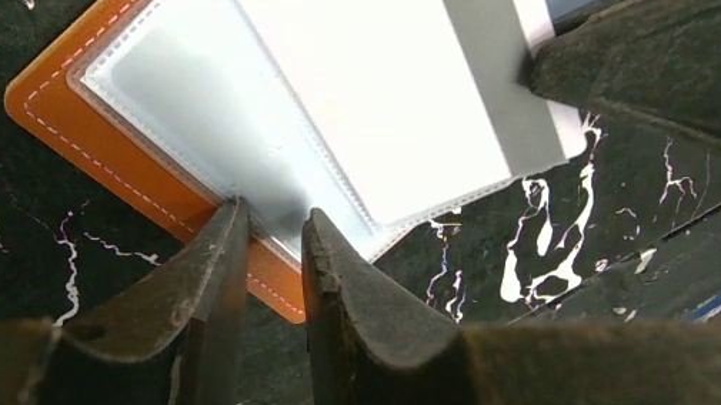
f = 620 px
1. In which lateral direction, left or right, does the wallet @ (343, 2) sit relative to the gripper?
right
2. How far is the wallet in front of your fingers, counting only the direction they point (inches)?
0.8
